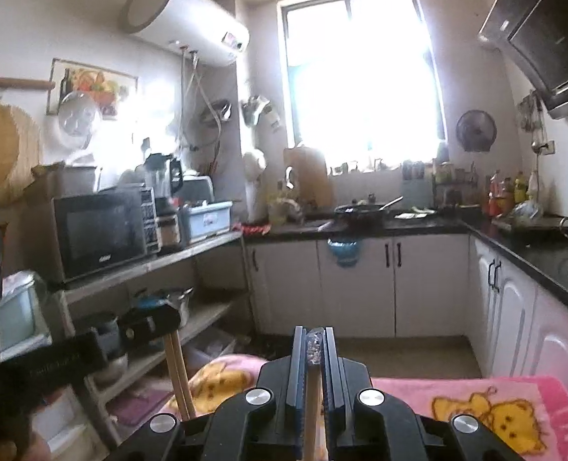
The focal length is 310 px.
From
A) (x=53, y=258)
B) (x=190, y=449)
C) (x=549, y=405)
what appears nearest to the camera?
(x=190, y=449)

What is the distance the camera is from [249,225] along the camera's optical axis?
195.4 cm

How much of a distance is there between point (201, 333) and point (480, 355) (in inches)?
54.52

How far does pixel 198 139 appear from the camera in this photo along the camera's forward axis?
78.14 inches

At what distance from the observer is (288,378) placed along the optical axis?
0.286 feet

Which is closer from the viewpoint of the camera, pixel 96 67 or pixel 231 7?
pixel 96 67

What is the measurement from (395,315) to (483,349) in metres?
0.55

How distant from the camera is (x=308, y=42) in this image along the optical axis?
7.157 ft

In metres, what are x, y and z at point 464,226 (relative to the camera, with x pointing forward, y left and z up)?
(1.360, -0.909, 0.040)

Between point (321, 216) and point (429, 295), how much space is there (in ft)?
3.08

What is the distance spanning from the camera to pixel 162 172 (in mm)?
1271

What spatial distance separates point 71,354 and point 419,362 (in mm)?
1609

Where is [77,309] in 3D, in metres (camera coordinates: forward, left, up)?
(1.087, 0.917, -0.315)

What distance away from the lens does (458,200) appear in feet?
5.64

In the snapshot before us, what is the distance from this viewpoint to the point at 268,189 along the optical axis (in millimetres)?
2273

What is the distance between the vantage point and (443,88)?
176.5cm

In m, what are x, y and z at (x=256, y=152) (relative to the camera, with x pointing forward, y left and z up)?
(2.094, 0.195, 0.550)

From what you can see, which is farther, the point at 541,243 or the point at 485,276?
the point at 485,276

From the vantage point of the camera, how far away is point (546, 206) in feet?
4.13

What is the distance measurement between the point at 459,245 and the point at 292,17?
7.501ft

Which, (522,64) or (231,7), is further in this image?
(231,7)

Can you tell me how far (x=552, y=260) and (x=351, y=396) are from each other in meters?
0.89

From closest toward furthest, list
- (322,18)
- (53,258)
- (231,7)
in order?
(53,258)
(231,7)
(322,18)
